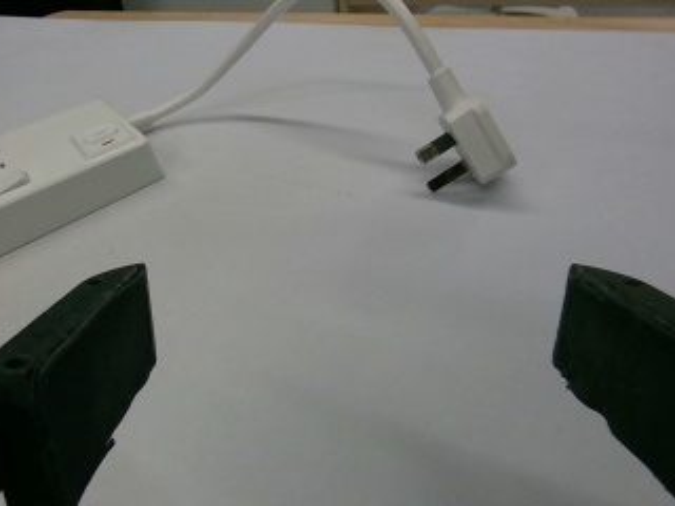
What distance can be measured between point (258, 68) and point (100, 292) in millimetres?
324

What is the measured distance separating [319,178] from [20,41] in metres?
0.472

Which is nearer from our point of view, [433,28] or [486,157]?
[486,157]

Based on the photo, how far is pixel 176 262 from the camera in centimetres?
20.3

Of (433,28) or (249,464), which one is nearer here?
(249,464)

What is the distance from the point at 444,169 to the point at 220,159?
127 millimetres

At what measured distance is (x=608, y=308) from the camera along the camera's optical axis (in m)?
0.082

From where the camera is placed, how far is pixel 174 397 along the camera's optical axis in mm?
154

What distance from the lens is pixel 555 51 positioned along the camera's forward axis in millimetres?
331

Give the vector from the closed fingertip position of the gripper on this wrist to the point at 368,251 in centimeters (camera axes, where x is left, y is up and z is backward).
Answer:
(-1.1, 0.9, -8.6)

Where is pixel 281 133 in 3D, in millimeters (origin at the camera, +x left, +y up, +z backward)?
(35, 73, -281)

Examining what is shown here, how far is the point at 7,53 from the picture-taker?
463mm

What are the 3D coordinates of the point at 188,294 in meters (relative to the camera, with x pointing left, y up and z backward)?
(0.063, -0.017, -0.189)

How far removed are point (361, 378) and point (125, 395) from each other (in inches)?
3.51

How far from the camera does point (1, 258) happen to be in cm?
21.7

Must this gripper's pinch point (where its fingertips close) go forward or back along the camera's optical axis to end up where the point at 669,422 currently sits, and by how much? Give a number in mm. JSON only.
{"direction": "back", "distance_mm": 41}

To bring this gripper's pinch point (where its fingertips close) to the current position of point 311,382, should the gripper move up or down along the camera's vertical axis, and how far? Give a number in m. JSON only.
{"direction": "down", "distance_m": 0.035}

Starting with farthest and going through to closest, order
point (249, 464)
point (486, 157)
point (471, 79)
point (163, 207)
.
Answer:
1. point (471, 79)
2. point (163, 207)
3. point (486, 157)
4. point (249, 464)

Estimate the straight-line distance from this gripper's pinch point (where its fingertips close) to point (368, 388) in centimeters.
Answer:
5.4

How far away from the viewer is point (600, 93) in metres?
0.281

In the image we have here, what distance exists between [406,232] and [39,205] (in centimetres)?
18.0

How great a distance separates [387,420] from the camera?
0.469 feet

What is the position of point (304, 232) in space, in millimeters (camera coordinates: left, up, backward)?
(15, 9, -212)

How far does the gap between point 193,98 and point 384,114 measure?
125 mm

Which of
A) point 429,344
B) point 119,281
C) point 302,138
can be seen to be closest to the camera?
point 119,281

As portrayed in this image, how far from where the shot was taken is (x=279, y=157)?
26.2 centimetres

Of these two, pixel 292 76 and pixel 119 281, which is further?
pixel 292 76
